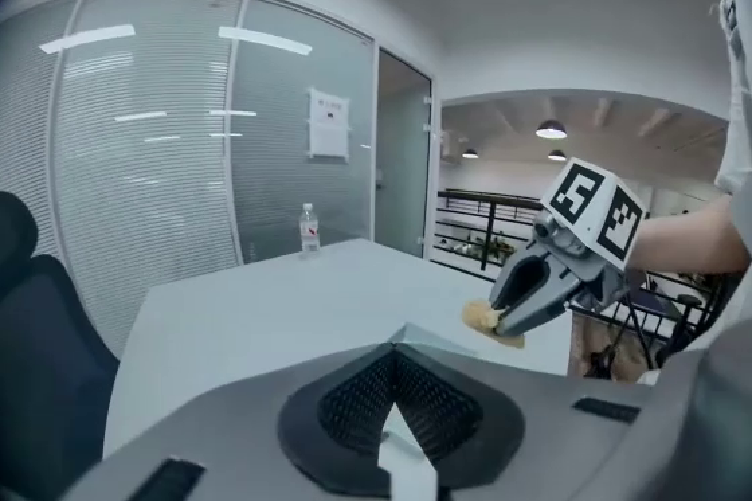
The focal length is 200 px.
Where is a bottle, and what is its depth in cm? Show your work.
Pixel: (310, 227)
Endpoints: (307, 203), (311, 251)
Apparent size = sqrt((311 - 307)^2 + (251 - 203)^2) = 48 px
Real size: about 18.2 cm
Distance from the camera = focal length * real size / apparent size = 200 * 18.2 / 48 = 75.8 cm
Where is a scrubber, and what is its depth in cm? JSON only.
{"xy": [481, 319], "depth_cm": 19.1}
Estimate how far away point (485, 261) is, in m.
2.054
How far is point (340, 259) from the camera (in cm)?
72.7
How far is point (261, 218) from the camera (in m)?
1.037
